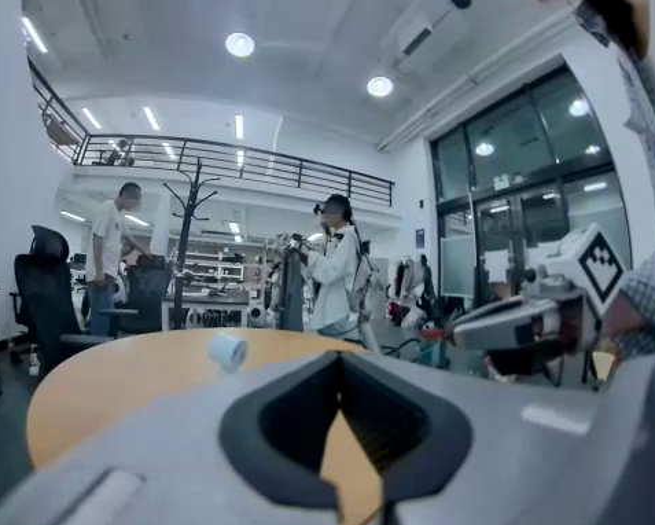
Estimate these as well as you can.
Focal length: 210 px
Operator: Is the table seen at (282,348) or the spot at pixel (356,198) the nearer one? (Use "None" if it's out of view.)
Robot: the table seen at (282,348)
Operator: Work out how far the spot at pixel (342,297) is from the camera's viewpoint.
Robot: 1.53 m
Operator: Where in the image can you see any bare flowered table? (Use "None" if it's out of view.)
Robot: None
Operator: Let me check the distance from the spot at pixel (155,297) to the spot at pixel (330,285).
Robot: 1.69 m
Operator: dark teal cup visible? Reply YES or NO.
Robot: NO
